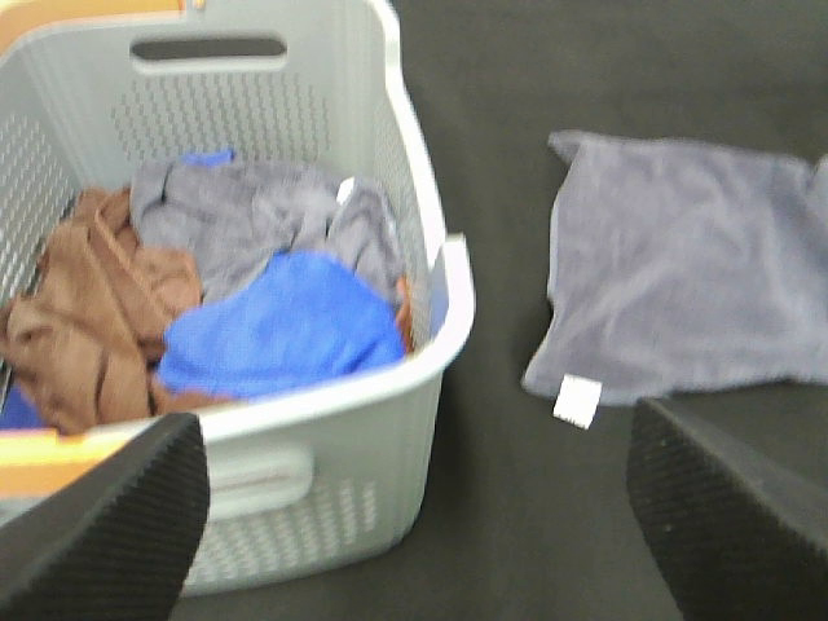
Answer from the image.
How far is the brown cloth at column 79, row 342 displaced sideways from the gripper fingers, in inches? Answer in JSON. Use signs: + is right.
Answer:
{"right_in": -7.4}
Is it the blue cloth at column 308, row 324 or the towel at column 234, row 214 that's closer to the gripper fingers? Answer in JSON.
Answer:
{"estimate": "blue cloth"}
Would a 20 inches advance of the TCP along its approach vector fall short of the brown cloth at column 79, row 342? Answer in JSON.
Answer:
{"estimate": false}
